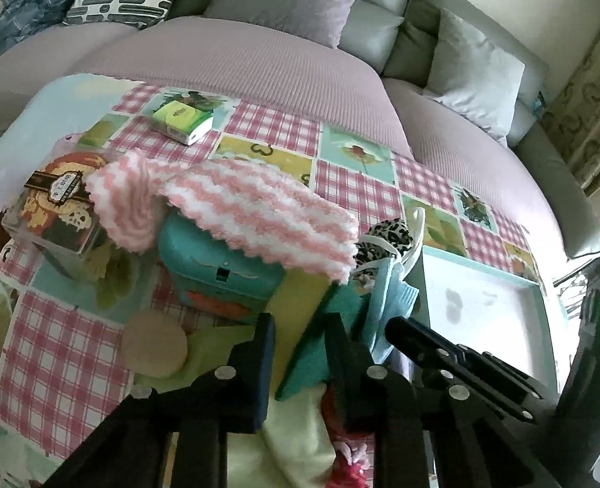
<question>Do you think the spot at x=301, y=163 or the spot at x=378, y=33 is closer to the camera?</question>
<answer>The spot at x=301, y=163</answer>
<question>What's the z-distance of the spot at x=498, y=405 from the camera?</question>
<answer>About 8.4 centimeters</answer>
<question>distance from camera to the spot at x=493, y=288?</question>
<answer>About 32.0 centimeters</answer>
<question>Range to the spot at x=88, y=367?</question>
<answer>About 14.3 centimeters</answer>
